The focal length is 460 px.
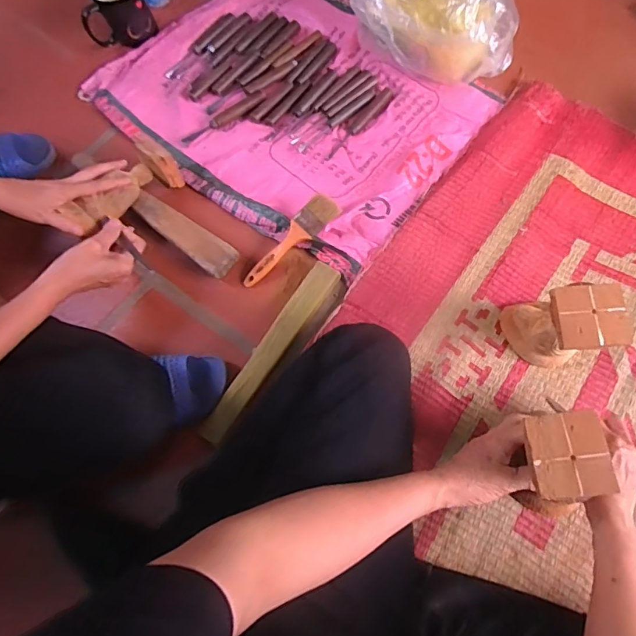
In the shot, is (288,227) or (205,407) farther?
(288,227)

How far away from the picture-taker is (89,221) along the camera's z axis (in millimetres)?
705

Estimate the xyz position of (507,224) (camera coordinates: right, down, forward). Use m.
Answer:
(0.300, -0.147, 0.675)

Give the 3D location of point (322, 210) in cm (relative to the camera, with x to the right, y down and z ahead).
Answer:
(1.2, -16.2, 69.1)

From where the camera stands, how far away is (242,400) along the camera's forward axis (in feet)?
2.118

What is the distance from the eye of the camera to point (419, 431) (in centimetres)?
60.9

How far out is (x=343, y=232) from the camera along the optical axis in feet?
2.328

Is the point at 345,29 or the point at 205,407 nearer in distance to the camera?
the point at 205,407

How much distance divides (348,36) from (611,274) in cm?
63.1

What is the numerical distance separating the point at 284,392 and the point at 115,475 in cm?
25.0

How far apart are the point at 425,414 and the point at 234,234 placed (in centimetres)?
38.5

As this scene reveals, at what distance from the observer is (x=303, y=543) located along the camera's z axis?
39.7 centimetres

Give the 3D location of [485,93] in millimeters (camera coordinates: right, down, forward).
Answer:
(299, -399, 756)

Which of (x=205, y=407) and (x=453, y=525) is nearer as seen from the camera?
(x=453, y=525)

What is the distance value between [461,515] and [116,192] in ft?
2.125

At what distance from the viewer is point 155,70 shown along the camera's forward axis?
2.840ft

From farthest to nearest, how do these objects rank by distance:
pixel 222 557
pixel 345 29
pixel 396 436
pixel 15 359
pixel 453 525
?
pixel 345 29, pixel 15 359, pixel 453 525, pixel 396 436, pixel 222 557

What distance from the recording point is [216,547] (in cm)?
35.6

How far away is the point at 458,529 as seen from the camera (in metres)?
0.570

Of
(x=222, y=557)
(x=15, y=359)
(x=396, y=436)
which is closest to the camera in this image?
(x=222, y=557)

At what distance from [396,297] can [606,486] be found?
358mm

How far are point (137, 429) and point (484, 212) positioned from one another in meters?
0.571

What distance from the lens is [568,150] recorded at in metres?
0.696
